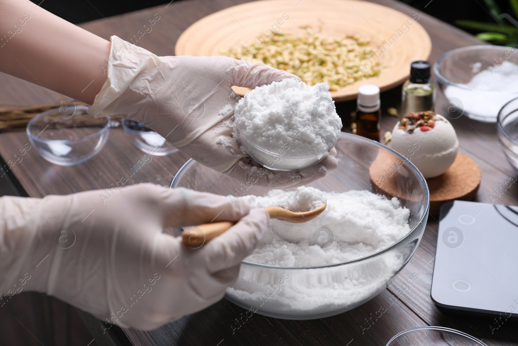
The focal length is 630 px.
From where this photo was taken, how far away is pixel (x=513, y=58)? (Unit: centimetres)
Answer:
about 72.5 cm
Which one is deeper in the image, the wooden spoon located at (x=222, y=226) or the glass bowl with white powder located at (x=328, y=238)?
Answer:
the glass bowl with white powder
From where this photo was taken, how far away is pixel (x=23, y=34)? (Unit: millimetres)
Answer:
about 540 mm
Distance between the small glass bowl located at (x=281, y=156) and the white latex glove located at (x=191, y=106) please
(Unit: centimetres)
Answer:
about 10.7 cm
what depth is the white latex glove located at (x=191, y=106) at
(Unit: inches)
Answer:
about 21.6 in
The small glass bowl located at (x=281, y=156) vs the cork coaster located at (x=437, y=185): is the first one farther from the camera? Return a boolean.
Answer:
false
